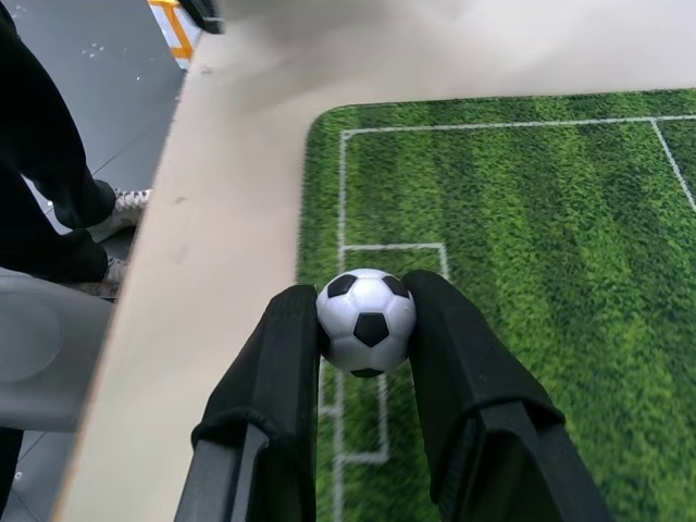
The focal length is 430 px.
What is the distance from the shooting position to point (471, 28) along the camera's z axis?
0.183 m

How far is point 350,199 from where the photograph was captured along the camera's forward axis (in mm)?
145

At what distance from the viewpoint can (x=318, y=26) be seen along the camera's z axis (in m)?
0.199

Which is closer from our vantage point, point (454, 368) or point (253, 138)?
point (454, 368)

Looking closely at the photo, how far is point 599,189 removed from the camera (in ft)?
0.455

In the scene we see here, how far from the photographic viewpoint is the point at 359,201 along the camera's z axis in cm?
14.4

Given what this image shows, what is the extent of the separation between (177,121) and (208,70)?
3.3cm

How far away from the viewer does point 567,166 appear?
144 mm

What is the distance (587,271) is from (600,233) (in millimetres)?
15

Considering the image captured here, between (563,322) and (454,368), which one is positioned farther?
(563,322)

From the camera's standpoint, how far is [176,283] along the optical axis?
13.8 centimetres

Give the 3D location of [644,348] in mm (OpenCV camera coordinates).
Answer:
(81, 24, 114)

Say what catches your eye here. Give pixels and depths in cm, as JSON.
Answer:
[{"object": "soccer ball", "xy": [368, 321], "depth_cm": 8.2}]

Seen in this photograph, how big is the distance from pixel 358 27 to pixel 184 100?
8.5 centimetres

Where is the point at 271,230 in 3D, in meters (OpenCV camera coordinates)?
(-0.024, -0.010, 0.143)

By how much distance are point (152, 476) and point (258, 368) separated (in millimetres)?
71

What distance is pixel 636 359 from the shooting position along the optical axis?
0.370 feet

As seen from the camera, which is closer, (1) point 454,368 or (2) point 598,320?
(1) point 454,368
